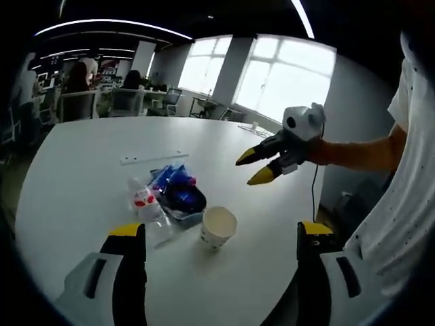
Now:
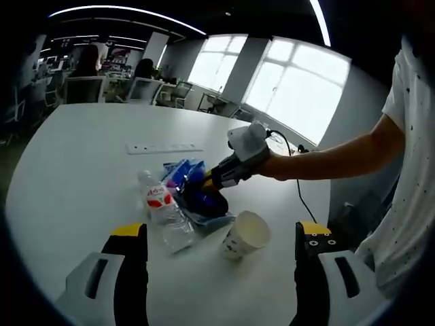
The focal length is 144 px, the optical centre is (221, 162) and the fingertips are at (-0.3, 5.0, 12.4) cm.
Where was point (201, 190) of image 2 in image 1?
[182, 191]
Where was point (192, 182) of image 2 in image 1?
[173, 184]
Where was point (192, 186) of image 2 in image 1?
[173, 187]
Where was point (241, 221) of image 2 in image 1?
[209, 214]
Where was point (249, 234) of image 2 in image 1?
[216, 226]
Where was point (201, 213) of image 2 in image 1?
[181, 210]
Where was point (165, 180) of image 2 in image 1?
[151, 185]
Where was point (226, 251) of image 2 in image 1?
[201, 242]
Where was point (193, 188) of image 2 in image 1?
[174, 189]
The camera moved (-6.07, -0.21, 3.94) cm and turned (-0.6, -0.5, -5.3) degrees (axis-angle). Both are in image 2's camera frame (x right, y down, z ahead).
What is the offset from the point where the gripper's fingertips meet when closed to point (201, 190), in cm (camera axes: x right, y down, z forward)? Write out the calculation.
Match in image 1: (182, 191)
Lens distortion: too large to triangulate
Depth by eye ~ 32.4 cm
Right of the camera ~ -4.6 cm
Down from the camera ~ 6.6 cm
Offset = (right, down, depth) - fingertips = (-4.6, 6.6, 32.4) - (-0.3, 5.0, 12.4) = (-4.3, 1.6, 20.0) cm
Is that point where the fingertips would close? no
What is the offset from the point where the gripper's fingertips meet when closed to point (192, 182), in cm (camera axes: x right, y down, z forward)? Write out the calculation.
Match in image 1: (173, 184)
Lens distortion: too large to triangulate
Depth by eye ~ 32.1 cm
Right of the camera ~ -6.7 cm
Down from the camera ~ 4.6 cm
Offset = (right, down, depth) - fingertips = (-6.7, 4.6, 32.1) - (-0.3, 5.0, 12.4) = (-6.4, -0.4, 19.7) cm
Is that point where the fingertips would close? no
